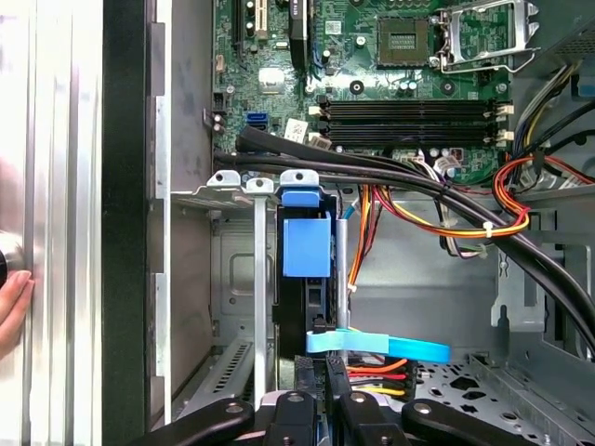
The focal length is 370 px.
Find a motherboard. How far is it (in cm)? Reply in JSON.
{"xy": [331, 74], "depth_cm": 30.4}
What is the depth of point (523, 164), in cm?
28.0
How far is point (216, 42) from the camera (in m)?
0.308
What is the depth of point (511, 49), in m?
0.279
